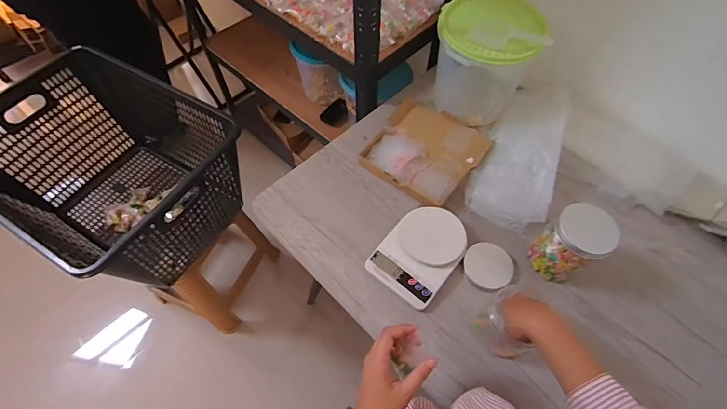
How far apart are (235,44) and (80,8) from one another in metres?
0.483

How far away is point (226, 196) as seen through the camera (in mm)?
913

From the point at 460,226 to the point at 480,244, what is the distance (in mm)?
49

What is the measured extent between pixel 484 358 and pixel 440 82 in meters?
0.606

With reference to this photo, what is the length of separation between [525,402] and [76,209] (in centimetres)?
124.8

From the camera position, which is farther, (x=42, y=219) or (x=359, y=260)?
(x=42, y=219)

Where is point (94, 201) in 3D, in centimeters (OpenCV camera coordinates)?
(-80.2, -0.9, 107.1)

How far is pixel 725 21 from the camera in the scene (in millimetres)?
543

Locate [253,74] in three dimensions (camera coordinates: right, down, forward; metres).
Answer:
(-0.418, -0.496, 1.369)

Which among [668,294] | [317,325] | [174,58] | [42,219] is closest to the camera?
[668,294]

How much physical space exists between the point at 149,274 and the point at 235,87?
46.32 inches

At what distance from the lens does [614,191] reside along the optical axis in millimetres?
703

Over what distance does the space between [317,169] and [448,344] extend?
0.430 meters

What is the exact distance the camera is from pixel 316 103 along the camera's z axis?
1268mm

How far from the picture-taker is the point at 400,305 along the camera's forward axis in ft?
2.011

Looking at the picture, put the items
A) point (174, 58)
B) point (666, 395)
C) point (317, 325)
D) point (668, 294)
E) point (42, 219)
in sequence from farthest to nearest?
point (174, 58) > point (317, 325) > point (42, 219) > point (668, 294) > point (666, 395)

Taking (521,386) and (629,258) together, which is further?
(629,258)

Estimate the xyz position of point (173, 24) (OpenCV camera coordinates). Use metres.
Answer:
(-1.088, -1.030, 2.058)

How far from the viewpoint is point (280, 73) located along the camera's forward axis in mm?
1324

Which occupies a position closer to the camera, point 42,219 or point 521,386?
point 521,386

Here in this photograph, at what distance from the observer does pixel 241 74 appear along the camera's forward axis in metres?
1.394

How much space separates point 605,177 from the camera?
0.706 meters

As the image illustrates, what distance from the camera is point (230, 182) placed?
0.887 meters
